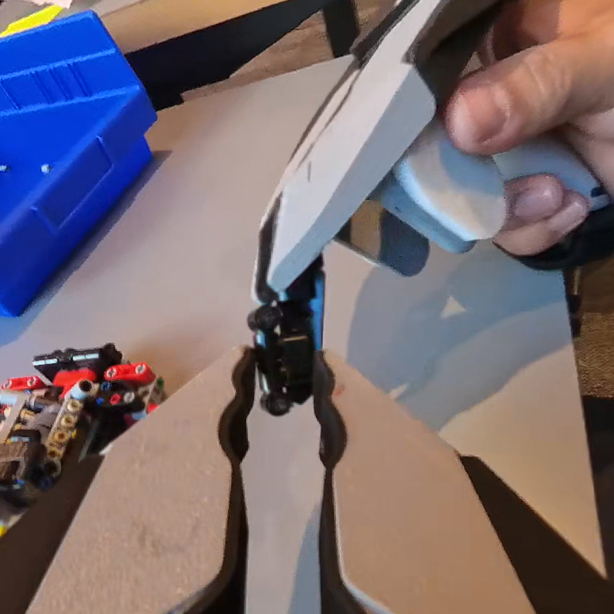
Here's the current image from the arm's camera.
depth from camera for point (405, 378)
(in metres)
0.223

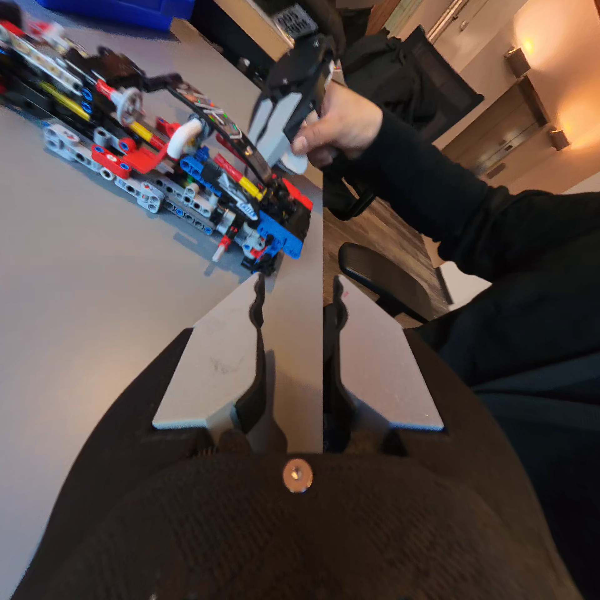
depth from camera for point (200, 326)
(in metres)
0.094

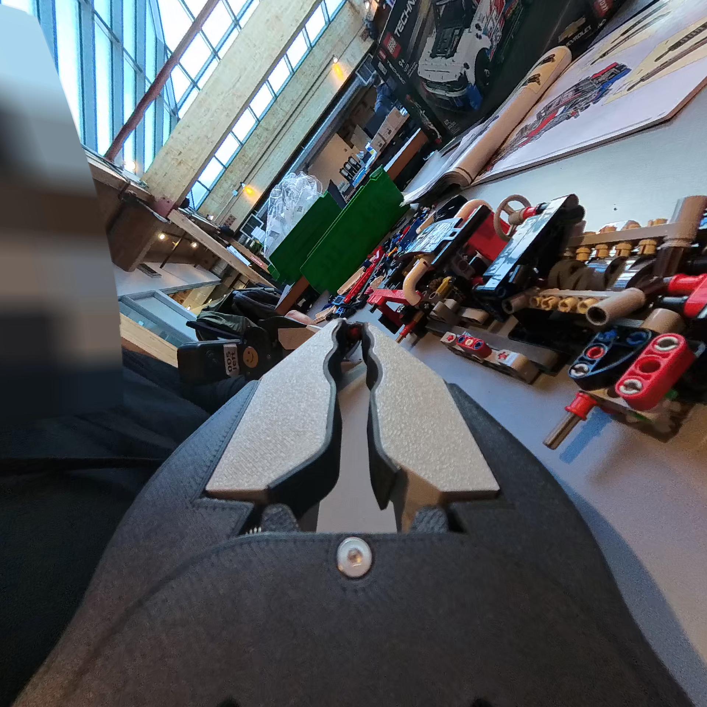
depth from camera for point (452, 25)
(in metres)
0.517

